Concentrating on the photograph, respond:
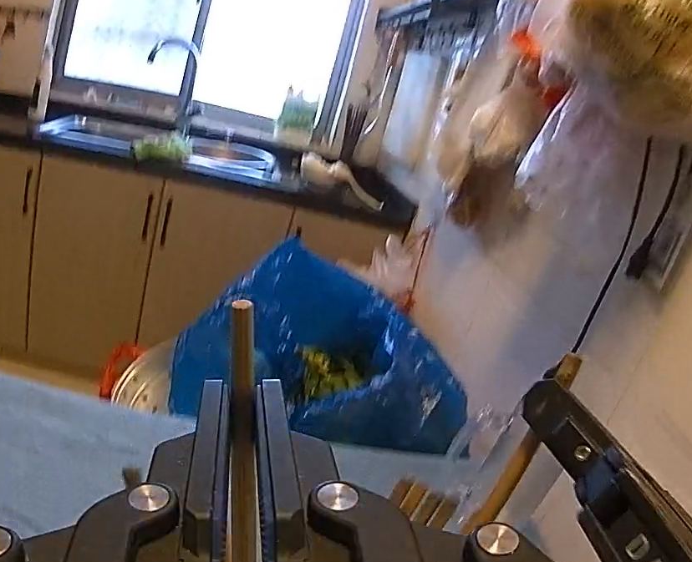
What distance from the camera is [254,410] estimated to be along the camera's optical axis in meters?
0.11

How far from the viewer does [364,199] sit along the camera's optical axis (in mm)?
1497

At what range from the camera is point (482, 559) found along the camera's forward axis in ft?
0.22

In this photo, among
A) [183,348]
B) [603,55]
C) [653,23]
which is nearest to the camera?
[653,23]

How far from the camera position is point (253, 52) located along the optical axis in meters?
1.81

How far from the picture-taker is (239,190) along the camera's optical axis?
4.471 feet

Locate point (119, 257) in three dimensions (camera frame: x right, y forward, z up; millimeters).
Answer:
(-645, 1366, 65)

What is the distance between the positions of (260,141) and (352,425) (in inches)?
55.10

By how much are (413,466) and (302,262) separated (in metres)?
0.35

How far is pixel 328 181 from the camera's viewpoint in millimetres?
1482

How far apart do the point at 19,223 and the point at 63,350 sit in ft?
1.44

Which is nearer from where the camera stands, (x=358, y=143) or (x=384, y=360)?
(x=384, y=360)

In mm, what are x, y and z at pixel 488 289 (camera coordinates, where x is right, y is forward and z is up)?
(289, 1010, -18)

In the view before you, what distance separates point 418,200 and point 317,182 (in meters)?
0.30

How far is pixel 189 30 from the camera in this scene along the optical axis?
5.766 ft

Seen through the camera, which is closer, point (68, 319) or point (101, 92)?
point (68, 319)

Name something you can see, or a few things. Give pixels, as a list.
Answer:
- chopstick (242,508)

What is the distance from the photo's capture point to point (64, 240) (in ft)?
4.32
